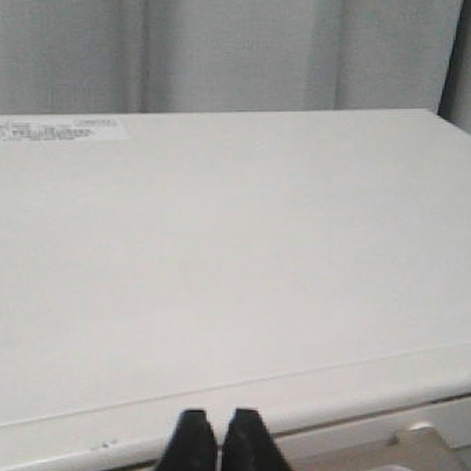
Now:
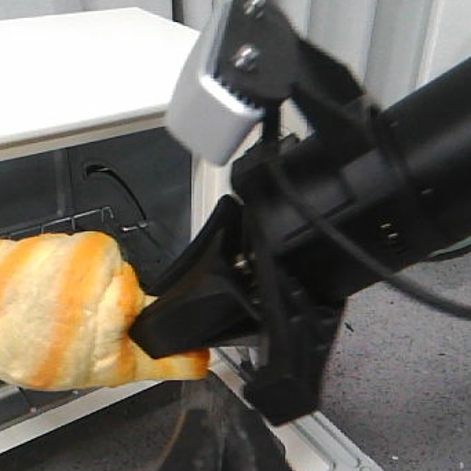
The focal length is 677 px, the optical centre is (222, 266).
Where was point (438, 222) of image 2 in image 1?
moved
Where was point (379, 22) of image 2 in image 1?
out of view
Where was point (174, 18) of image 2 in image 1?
[440, 106]
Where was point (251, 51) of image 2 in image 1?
out of view
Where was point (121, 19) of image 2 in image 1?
[414, 136]
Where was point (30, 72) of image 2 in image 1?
[300, 242]
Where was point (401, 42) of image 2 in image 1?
out of view
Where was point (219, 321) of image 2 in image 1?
out of view
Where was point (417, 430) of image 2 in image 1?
out of view
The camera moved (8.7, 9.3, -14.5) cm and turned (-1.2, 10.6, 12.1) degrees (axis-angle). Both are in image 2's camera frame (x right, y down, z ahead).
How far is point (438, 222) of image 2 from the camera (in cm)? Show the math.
Match in image 1: it moved, so can't triangulate
Depth ≈ 22.0 cm
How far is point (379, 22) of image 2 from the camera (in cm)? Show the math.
Match in image 1: out of view, so can't triangulate
Depth ≈ 84.0 cm
